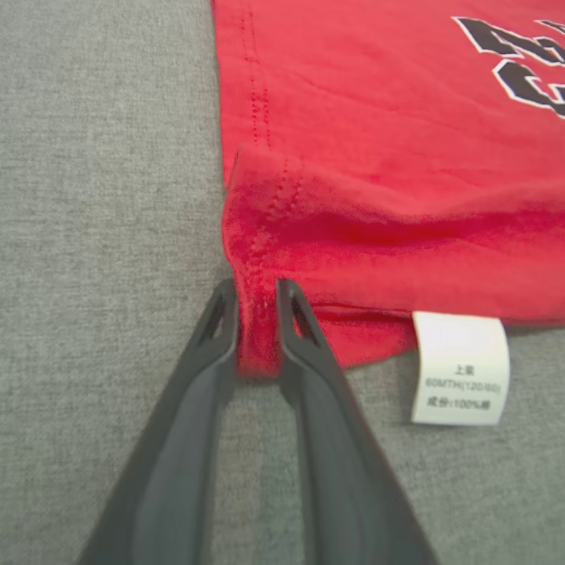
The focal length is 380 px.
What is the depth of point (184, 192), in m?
0.120
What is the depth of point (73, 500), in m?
0.085
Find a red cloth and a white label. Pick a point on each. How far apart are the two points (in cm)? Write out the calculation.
Red cloth: pixel (442, 195), depth ≈ 13.8 cm
White label: pixel (462, 387), depth ≈ 9.8 cm
Gap in the image plane ≈ 6.0 cm
Depth gap = 13.8 - 9.8 = 4.0 cm
Straight-line distance = √(gap in the image plane² + depth gap²) = √(6.0² + 4.0²) = 7.2 cm
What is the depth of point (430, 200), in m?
0.135
